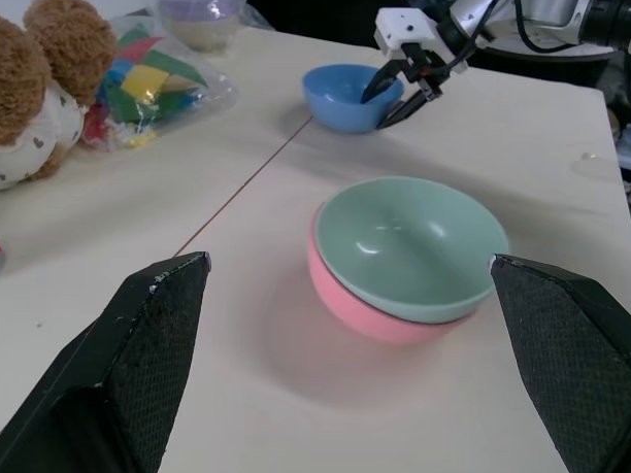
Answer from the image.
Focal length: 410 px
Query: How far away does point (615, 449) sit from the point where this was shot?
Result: around 0.06 metres
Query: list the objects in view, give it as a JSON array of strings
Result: ["green bowl", "pink bowl", "blue bowl", "robot arm with black gripper", "clear plastic bag of colourful blocks", "brown fuzzy plush toy", "white table", "black gripper fingers at the image edges"]
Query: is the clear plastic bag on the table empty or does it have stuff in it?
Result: It has colourful pieces in it.
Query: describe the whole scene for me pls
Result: A white tabletop seen from a gripper camera, with a green bowl nested in a pink one between two black gripper fingers. Further back, another robot arm has its black gripper at a blue bowl. On the left there's a brown fuzzy plush and a clear bag of colourful pieces.
